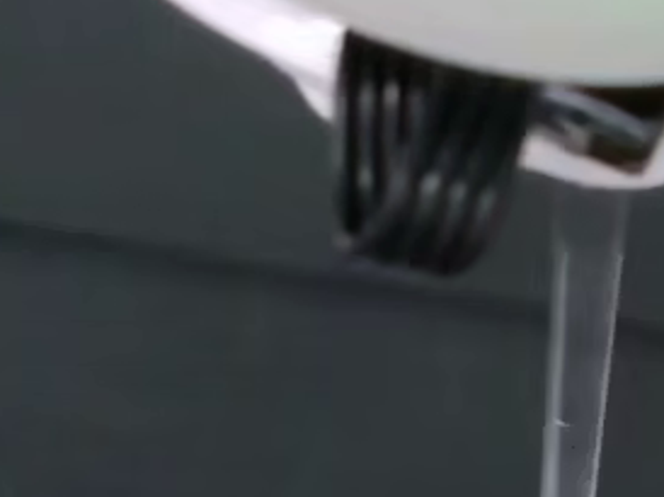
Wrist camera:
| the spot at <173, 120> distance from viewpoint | 26.3in |
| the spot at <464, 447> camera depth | 20.7in |
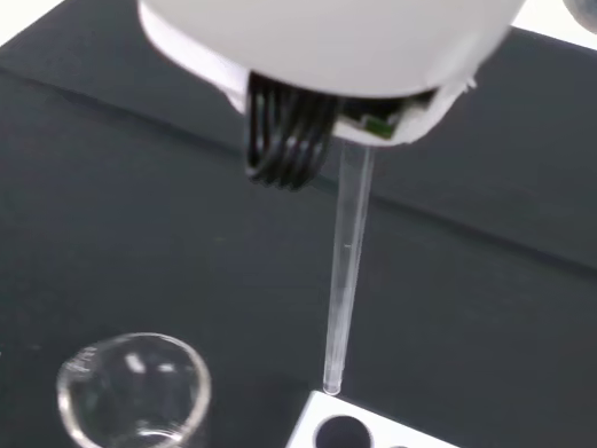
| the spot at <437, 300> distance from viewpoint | 20.3in |
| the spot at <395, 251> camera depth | 21.5in |
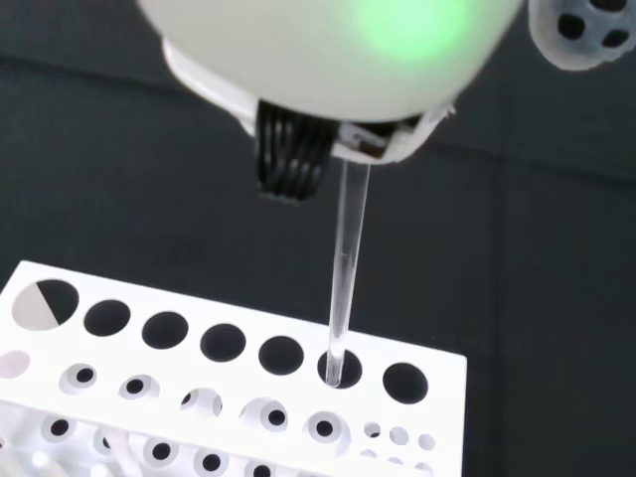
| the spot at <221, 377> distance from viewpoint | 11.2in |
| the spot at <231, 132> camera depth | 19.8in |
